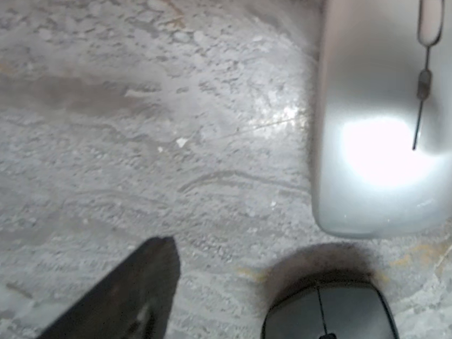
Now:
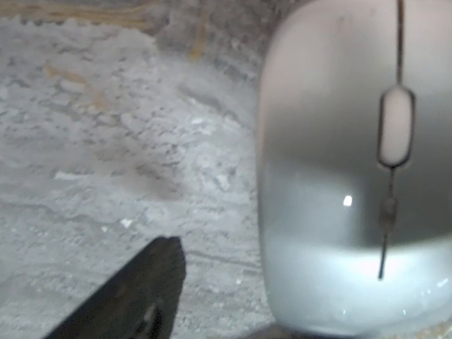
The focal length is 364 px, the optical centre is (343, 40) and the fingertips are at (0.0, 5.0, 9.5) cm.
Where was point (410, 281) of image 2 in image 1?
[435, 153]
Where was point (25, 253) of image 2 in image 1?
[81, 178]
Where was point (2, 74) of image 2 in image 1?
out of view
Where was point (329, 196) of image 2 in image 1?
[376, 75]
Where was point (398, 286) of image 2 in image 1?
[425, 159]
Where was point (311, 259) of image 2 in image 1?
[359, 131]
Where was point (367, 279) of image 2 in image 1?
[402, 151]
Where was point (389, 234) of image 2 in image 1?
[423, 103]
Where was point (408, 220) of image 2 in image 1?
[437, 92]
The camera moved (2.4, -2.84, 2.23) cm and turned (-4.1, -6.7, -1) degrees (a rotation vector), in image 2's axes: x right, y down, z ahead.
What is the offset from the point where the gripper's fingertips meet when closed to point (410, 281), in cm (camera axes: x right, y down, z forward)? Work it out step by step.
Match in image 1: (435, 153)
Lens distortion: small
Without the rotation = (435, 153) rotated by (4.1, 6.7, 1) degrees = (478, 131)
Shift in y = 131 - 281 = -150 px
Pixels from centre = 131 - 40 = 91 px
Depth = (focal length * move down - pixels from centre * move ahead) / shift = (364 * (-2.84) - 91 * 2.23) / (-150) = (-1033.76 - 202.93) / (-150) = -1236.69 / (-150) = 8.2 cm
Right of the camera ~ 1.5 cm
Down from the camera ~ 5.1 cm
From the fingertips = (right, down, depth) - fingertips = (1.5, 5.1, 8.2) - (0.0, 5.0, 9.5) = (1.5, 0.1, -1.3) cm
Between the fingers? yes
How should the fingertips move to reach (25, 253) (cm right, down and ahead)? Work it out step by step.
Match in image 1: (81, 178)
Lens distortion: small
Without the rotation = (81, 178) rotated by (4.1, 6.7, 1) degrees = (144, 137)
Shift in x = 144 - 25 = 119 px
Pixels from centre = 144 - 343 = -199 px
Depth = (focal length * move right - pixels from centre * move ahead) / shift = (364 * 2.4 - (-199) * 2.23) / 119 = (873.6 - (-443.77)) / 119 = 1317.37 / 119 = 11.1 cm
Right of the camera ~ -9.7 cm
Down from the camera ~ 6.1 cm
From the fingertips = (right, down, depth) - fingertips = (-9.7, 6.1, 11.1) - (0.0, 5.0, 9.5) = (-9.7, 1.1, 1.6) cm
Between the fingers? no
